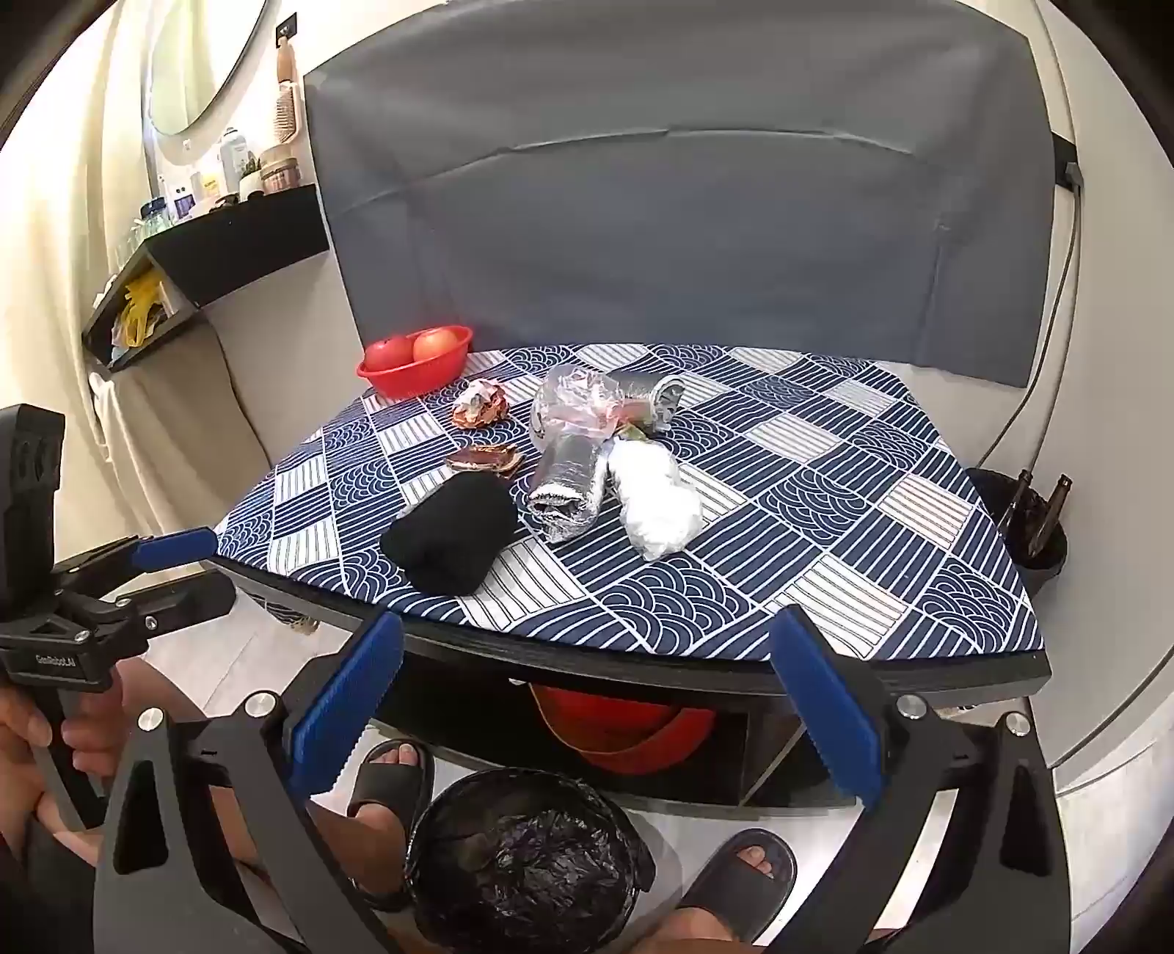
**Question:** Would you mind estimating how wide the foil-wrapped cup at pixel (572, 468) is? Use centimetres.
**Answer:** A gripper closing on the foil-wrapped cup at pixel (572, 468) needs an opening of about 5.0 centimeters.

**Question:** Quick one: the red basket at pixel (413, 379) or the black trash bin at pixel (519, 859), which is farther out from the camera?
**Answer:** Of the black trash bin at pixel (519, 859) and the red basket at pixel (413, 379), the more remote from the camera is the red basket.

